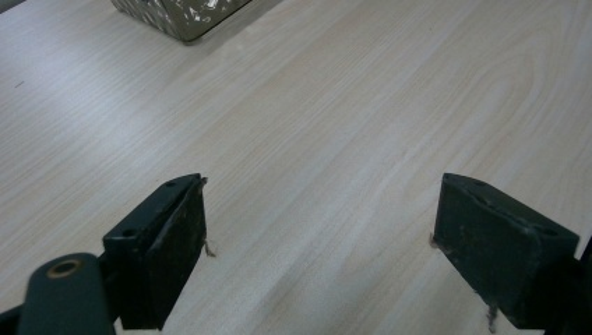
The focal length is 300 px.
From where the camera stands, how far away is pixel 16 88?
270mm

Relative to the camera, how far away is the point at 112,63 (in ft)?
0.86

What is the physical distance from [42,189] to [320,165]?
17.7cm

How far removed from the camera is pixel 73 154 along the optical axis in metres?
0.20

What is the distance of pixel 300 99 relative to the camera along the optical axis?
19.4cm

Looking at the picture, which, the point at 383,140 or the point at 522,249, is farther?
the point at 383,140

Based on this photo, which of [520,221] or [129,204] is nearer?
[520,221]

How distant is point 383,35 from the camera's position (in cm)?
21.7

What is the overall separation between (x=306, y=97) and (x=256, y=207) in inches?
3.21

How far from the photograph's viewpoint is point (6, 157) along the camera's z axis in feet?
0.71

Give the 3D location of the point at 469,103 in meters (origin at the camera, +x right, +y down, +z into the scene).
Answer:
(0.097, -0.036, 0.168)

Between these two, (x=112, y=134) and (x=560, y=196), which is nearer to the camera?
(x=560, y=196)

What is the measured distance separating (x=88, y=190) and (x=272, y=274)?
0.13m

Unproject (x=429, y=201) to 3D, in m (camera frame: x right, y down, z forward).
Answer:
(0.062, 0.016, 0.140)

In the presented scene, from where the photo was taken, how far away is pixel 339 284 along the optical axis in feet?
0.42

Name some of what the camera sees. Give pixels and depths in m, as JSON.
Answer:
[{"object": "bin", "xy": [182, 17], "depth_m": 0.237}]

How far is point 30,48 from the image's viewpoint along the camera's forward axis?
0.31m

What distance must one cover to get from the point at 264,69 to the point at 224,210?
0.371 ft
